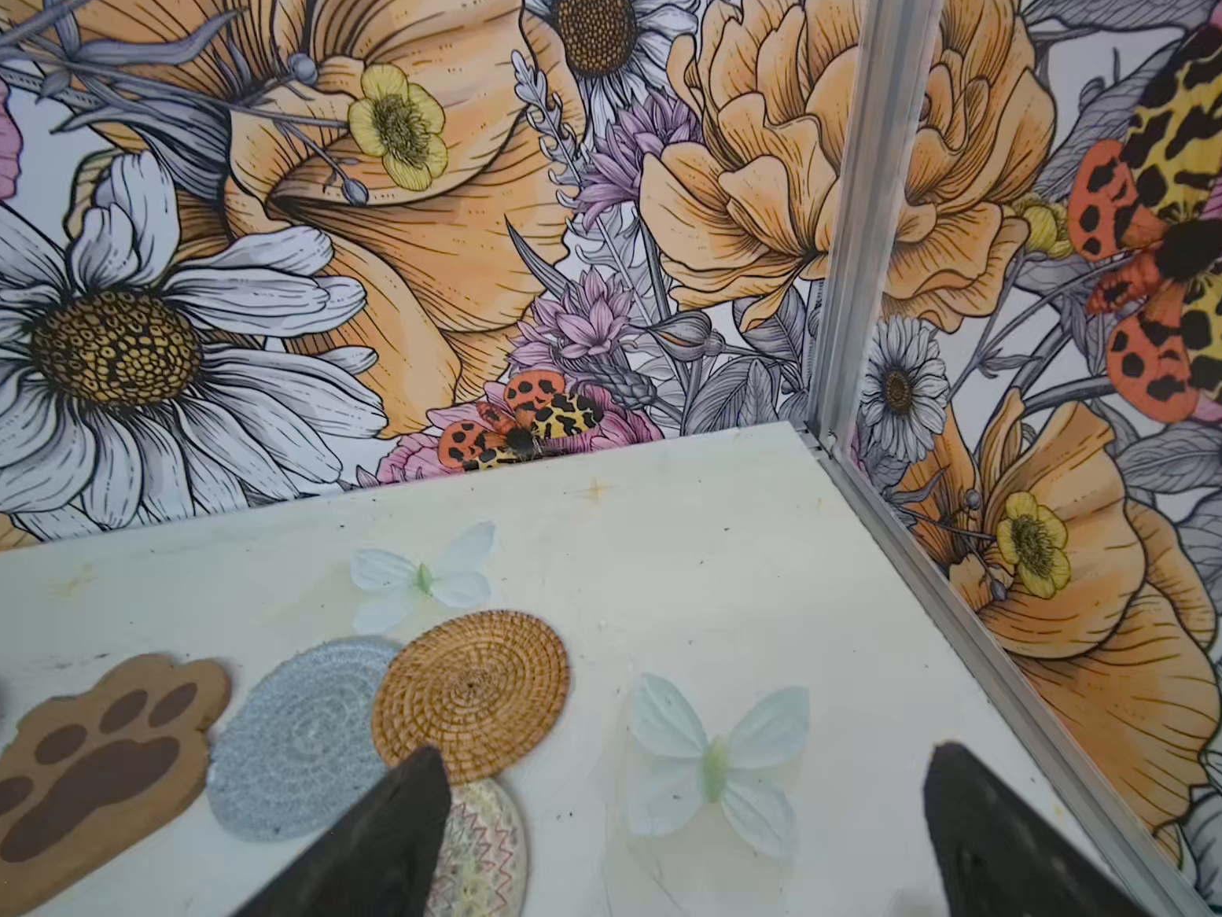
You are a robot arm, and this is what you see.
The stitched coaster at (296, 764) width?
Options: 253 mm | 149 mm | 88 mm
88 mm
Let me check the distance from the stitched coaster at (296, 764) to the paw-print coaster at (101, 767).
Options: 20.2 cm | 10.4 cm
10.4 cm
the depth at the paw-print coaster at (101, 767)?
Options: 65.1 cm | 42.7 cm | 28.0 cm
28.0 cm
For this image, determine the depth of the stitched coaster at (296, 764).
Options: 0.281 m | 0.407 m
0.281 m
